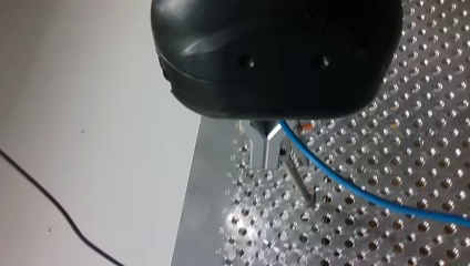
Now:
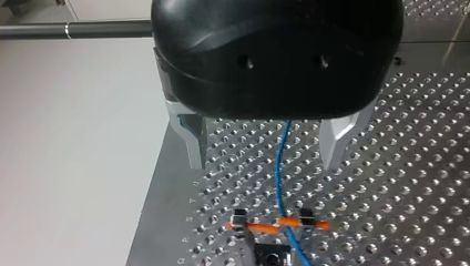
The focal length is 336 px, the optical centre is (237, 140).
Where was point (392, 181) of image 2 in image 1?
[428, 78]
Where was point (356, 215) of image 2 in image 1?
[386, 113]
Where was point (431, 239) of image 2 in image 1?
[457, 131]
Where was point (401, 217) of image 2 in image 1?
[431, 112]
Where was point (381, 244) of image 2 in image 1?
[407, 137]
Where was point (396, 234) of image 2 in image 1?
[422, 128]
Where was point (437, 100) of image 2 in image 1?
out of view
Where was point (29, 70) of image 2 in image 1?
out of view
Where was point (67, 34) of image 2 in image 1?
out of view
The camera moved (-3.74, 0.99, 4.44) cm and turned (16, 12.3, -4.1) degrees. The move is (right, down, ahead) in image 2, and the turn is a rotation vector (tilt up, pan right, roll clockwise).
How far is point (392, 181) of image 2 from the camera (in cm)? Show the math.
Same point in image 1: (428, 78)
Lens distortion: small
Corrected for the turn = (428, 78) rotated by (-16, -12.3, 4.1) degrees = (341, 184)
Shift in x = 341 − 392 = -51 px
Pixels from centre = 341 − 237 = 104 px
Depth = (focal length × move right − pixels from centre × move ahead) ÷ shift = (336 × (-3.74) − 104 × 4.44) ÷ (-51) = (-1256.64 − 461.76) ÷ (-51) = -1718.4 ÷ (-51) = 33.7 cm
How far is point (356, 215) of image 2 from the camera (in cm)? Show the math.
Same point in image 1: (386, 113)
Lens distortion: small
Corrected for the turn = (386, 113) rotated by (-16, -12.3, 4.1) degrees = (306, 215)
Shift in x = 306 − 356 = -50 px
Pixels from centre = 306 − 237 = 69 px
Depth = (focal length × move right − pixels from centre × move ahead) ÷ shift = (336 × (-3.74) − 69 × 4.44) ÷ (-50) = (-1256.64 − 306.36) ÷ (-50) = -1563 ÷ (-50) = 31.3 cm
